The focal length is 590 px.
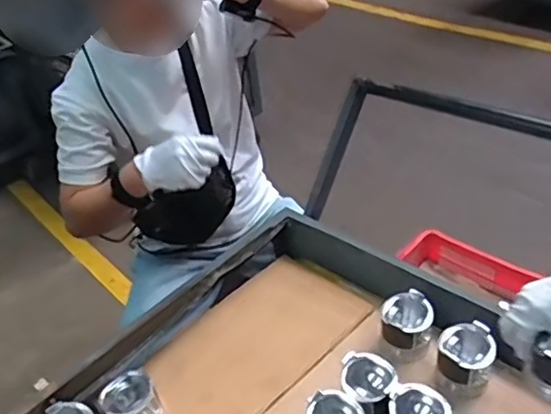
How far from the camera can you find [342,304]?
3.676ft

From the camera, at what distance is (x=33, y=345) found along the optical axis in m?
2.174

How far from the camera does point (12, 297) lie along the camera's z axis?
2.175m

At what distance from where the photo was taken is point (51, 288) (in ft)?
7.326

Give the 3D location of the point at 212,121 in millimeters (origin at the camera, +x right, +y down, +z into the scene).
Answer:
(-138, -188, 1281)

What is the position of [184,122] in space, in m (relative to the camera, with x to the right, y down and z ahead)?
(-0.185, -0.172, 1.193)

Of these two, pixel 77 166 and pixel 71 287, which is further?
pixel 71 287

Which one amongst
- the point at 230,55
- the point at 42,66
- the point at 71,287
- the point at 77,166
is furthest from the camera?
the point at 42,66

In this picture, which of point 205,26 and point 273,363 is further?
point 205,26

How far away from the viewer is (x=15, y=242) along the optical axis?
2226 millimetres

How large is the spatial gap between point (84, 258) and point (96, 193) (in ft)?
4.570

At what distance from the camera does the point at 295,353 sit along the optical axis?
1039 millimetres

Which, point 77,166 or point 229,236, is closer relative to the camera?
point 77,166

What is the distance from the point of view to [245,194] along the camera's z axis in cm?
136.5

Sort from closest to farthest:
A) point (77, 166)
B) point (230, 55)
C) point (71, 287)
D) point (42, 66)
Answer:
point (77, 166) < point (230, 55) < point (71, 287) < point (42, 66)

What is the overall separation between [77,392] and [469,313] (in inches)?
25.89

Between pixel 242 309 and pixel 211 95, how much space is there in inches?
18.30

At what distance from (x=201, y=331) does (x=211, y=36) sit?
1.955 ft

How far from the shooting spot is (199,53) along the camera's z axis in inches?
47.55

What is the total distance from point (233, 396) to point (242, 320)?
141 mm

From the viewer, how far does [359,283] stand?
1180 millimetres

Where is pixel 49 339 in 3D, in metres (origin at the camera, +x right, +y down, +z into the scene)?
(-0.838, 0.489, 2.197)

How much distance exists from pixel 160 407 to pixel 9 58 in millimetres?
2075
